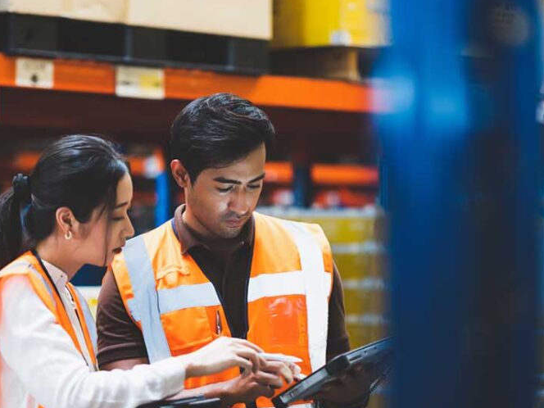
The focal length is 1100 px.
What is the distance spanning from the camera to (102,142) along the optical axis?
3.10 meters

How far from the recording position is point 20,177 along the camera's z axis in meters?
3.13

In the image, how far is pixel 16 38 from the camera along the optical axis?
14.3 feet

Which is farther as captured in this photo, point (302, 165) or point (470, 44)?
point (302, 165)

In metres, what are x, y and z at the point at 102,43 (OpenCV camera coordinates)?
(-0.72, -0.69, 4.69)

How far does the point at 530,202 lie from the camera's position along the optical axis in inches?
47.2

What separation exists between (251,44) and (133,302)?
2.10m

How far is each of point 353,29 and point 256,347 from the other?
2.65 meters

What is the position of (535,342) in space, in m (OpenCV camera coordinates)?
(0.29, 0.15, 1.20)

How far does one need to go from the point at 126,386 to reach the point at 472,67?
1.73 meters

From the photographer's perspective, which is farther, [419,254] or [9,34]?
[9,34]

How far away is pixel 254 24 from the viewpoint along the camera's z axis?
16.3 feet

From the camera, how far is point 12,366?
2.63 meters

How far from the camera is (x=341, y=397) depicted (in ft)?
10.1

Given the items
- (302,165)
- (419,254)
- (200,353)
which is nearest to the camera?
(419,254)

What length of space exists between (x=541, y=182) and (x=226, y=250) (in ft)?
7.16

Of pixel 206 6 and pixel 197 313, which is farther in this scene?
pixel 206 6

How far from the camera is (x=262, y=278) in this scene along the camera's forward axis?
10.8 ft

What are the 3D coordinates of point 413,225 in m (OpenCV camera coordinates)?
(0.14, 0.02, 1.09)

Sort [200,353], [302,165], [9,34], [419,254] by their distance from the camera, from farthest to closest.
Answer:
[302,165] → [9,34] → [200,353] → [419,254]

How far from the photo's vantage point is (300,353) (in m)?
3.29

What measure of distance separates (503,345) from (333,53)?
174 inches

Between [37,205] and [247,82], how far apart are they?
215 centimetres
